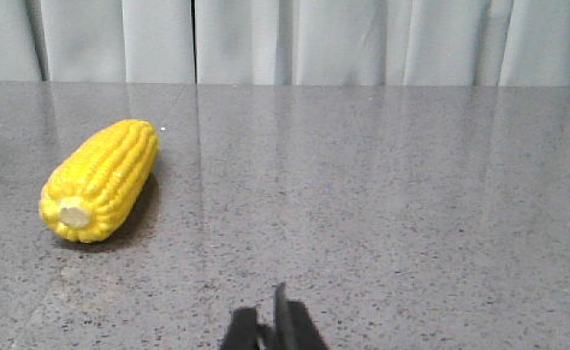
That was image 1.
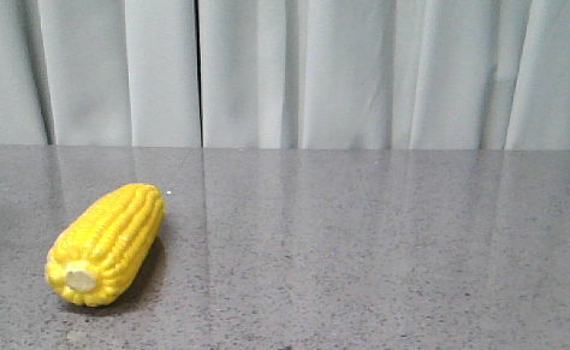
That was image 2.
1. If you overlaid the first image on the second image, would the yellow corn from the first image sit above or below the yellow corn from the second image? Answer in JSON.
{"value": "above"}
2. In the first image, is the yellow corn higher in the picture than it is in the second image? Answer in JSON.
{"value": "yes"}
